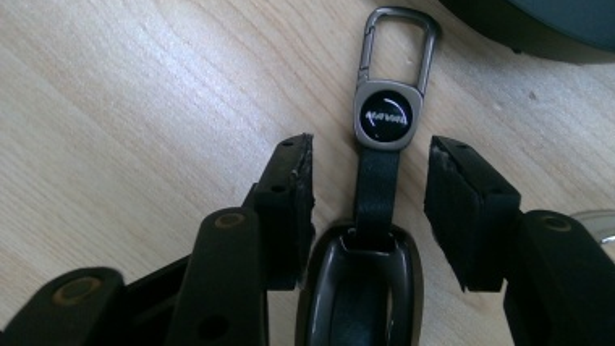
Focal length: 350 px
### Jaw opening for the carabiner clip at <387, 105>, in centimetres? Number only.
2.2

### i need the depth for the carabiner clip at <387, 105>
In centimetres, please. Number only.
9.2

